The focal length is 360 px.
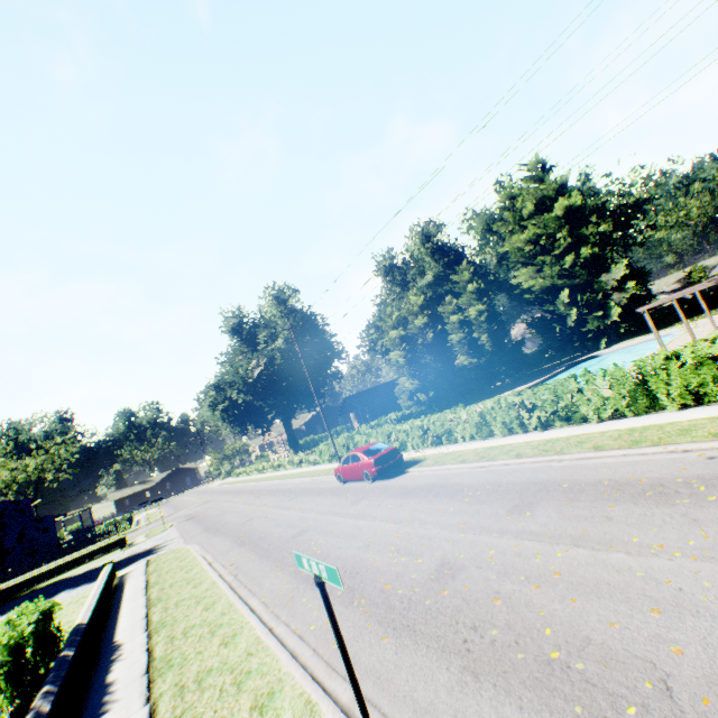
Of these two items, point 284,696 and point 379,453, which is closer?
point 284,696

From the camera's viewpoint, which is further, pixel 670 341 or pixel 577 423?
pixel 670 341

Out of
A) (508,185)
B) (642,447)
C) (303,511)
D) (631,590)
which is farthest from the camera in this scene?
(508,185)

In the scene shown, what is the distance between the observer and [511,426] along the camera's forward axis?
1578 centimetres

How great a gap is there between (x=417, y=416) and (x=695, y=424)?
30.5 m

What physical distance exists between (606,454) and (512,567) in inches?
208

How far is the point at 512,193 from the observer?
152ft

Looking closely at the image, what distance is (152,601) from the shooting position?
38.8 feet

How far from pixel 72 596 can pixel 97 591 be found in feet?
25.8

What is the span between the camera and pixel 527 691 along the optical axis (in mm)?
3963

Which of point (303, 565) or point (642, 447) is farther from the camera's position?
point (642, 447)

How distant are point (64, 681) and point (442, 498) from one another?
964cm

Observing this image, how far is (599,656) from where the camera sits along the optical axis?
4039mm

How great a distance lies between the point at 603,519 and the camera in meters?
6.71

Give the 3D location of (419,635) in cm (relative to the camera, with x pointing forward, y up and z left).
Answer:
(552, -425, -92)

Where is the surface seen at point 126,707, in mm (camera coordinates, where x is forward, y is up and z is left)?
(6418, -6227, 4162)

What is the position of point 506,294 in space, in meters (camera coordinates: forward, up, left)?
(70.94, 12.75, -29.15)

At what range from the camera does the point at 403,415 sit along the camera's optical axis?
38.0 meters

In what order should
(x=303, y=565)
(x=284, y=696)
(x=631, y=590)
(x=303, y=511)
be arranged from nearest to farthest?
(x=303, y=565) → (x=631, y=590) → (x=284, y=696) → (x=303, y=511)

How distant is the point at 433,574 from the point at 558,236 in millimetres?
43836

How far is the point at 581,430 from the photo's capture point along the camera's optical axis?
12547 mm

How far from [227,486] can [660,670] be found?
56459 millimetres

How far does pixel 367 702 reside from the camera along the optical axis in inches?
183
